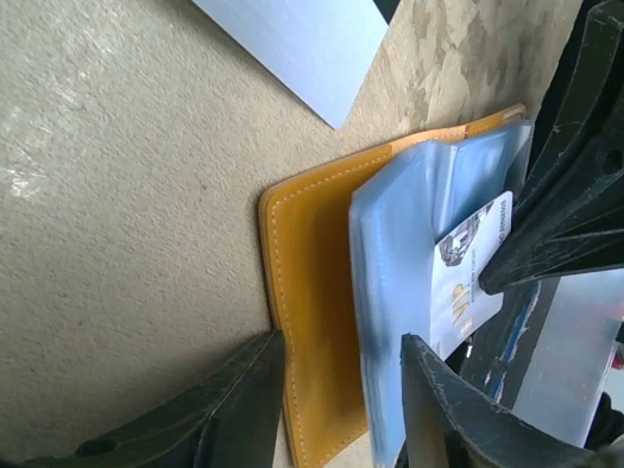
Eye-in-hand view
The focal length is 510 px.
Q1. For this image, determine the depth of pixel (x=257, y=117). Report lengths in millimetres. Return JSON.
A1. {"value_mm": 130}

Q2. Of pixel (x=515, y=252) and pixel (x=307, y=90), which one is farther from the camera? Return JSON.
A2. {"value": "pixel (x=515, y=252)"}

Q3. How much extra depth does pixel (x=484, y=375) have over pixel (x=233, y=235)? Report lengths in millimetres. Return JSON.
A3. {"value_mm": 159}

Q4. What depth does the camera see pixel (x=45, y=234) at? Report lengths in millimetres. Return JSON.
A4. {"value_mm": 100}

